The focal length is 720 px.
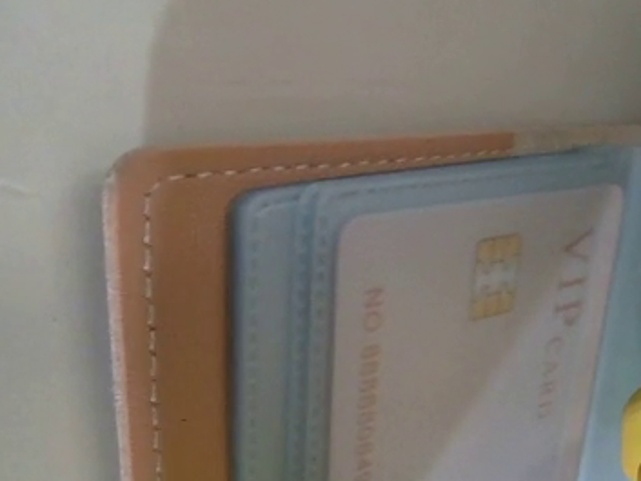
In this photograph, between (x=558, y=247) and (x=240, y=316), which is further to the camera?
(x=558, y=247)

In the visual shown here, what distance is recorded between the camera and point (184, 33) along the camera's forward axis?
74 millimetres

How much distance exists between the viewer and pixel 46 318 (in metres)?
0.07

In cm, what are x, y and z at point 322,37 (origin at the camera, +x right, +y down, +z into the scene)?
(0.0, -2.3, 8.4)

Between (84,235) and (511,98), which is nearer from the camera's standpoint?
(84,235)

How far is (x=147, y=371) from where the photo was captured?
7.4 cm

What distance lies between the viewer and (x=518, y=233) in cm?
10.0

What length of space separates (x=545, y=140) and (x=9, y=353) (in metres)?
0.08

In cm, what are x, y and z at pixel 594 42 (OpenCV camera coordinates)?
(4.2, -3.0, 11.3)

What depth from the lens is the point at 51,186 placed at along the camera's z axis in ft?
0.23

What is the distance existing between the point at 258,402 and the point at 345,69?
40 millimetres

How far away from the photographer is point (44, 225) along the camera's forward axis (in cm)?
7.0

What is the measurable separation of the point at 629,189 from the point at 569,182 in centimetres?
1.8

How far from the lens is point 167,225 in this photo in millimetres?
72

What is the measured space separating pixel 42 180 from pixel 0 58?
11mm

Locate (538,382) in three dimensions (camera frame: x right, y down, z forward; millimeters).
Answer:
(35, 22, 111)

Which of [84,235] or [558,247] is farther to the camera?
[558,247]

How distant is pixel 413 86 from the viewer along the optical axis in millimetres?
93

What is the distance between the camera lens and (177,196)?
0.237ft

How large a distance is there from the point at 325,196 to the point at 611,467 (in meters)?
0.09

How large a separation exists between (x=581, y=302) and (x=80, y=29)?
84 millimetres
